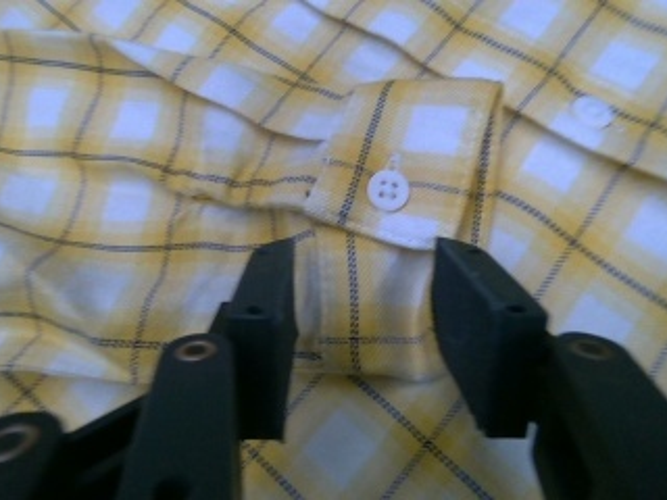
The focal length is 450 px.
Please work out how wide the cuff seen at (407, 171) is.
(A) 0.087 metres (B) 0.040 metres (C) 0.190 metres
B
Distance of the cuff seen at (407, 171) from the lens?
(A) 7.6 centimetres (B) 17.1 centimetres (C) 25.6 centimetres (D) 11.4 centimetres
D
